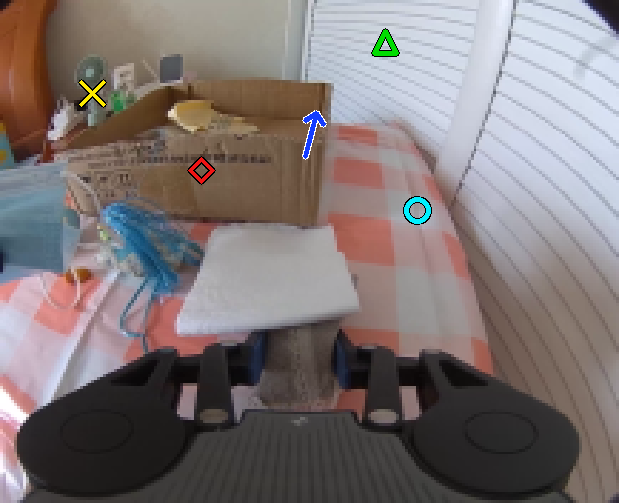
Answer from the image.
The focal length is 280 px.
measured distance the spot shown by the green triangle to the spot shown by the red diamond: 0.474 metres.
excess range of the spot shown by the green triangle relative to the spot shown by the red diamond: 0.211 metres.
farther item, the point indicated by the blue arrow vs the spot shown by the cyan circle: The point indicated by the blue arrow.
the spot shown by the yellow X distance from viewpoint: 0.543 metres.
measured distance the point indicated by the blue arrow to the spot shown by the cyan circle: 0.224 metres.
